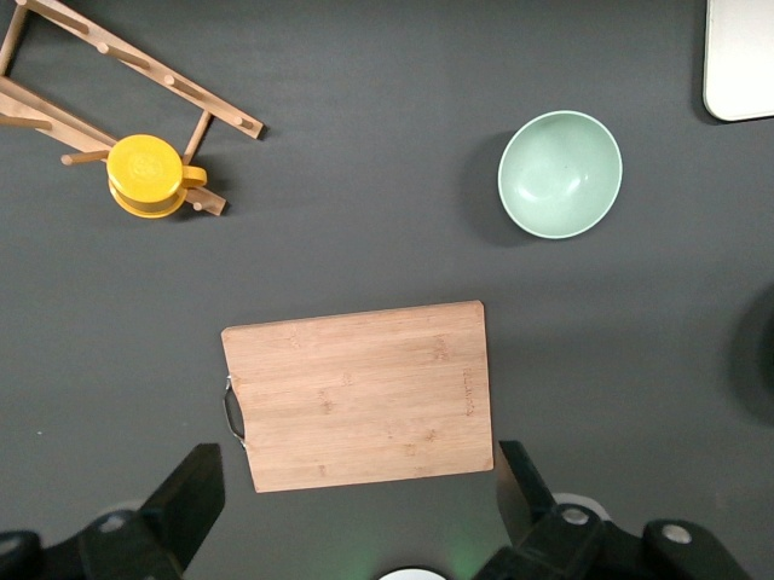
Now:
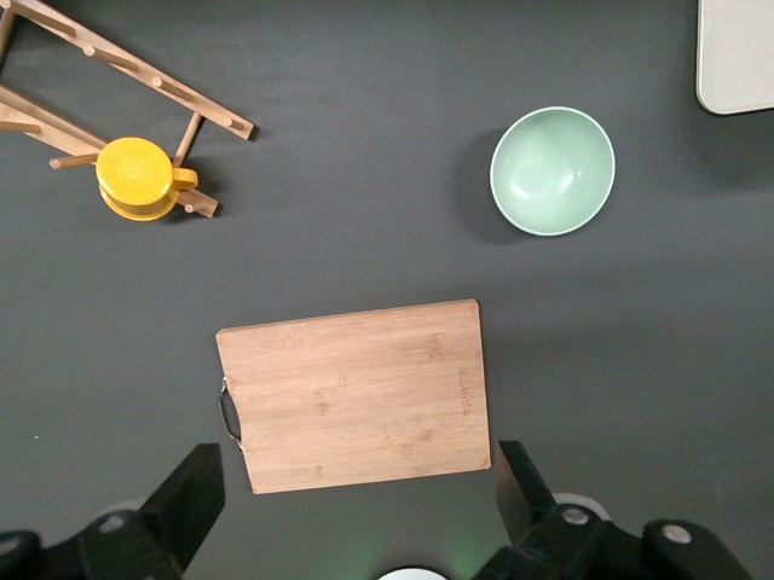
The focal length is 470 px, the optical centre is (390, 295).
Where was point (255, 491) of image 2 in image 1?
[258, 489]
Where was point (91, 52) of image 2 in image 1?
[105, 50]
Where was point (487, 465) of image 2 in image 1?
[490, 467]
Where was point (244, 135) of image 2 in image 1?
[254, 135]
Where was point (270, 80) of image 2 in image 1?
[280, 80]
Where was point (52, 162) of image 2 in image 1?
[64, 158]
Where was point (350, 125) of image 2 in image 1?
[359, 125]
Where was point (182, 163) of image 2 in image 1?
[190, 161]
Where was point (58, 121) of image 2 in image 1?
[69, 117]
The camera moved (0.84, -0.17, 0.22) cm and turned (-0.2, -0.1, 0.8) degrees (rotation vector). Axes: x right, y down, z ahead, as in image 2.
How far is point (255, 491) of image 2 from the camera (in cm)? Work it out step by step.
Same point in image 1: (258, 489)
Lens distortion: small
Without the rotation = (258, 489) rotated by (0.2, 0.1, -0.8) degrees = (262, 489)
Disparity in x = 262 - 255 = 7 px, too small to triangulate
Depth by eye ≈ 64.9 cm
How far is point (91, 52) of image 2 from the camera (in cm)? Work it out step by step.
Same point in image 1: (105, 50)
Lens distortion: small
Without the rotation = (105, 50) rotated by (0.2, 0.1, -0.8) degrees = (102, 52)
Disparity in x = 102 - 91 = 11 px
Pixels from centre = 102 - 390 = -288 px
Depth = (focal length · move right - pixels from centre · move ahead) / disparity = (470 · 0.84 - (-288) · 0.22) / 11 = (394.8 - (-63.36)) / 11 = 458.16 / 11 = 41.7 cm
